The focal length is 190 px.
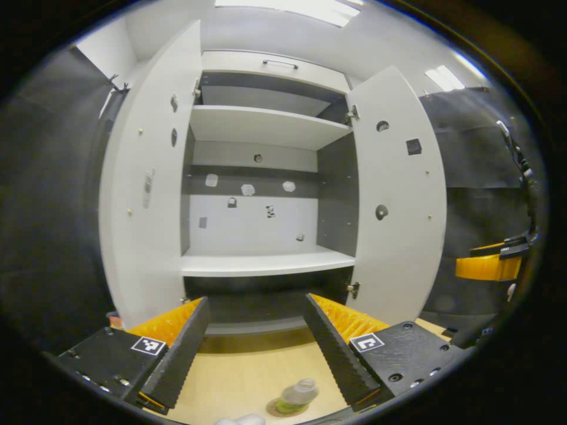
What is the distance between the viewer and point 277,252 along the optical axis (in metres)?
0.60

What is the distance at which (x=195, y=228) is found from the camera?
591 mm

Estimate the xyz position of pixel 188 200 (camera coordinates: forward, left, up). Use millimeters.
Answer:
(545, 299, 43)

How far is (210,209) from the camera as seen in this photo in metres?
0.61

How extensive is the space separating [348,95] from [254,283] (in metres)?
0.79

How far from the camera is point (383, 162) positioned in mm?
385

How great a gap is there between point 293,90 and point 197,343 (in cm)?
67.8

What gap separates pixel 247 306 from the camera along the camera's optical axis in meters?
0.50

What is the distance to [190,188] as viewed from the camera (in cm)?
56.4

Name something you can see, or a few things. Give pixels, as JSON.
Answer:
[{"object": "round coaster", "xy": [272, 408]}, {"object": "small clear bottle", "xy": [301, 391]}]

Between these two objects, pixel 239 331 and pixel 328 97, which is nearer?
pixel 239 331

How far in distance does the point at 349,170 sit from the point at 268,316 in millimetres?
530

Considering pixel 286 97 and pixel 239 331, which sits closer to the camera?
pixel 239 331

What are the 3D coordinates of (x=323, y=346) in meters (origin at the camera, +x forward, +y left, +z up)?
(0.090, -0.030, -0.096)

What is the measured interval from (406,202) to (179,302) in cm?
49.5

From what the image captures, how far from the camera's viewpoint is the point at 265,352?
1.335ft

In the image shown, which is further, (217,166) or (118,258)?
(217,166)

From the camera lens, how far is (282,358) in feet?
1.27
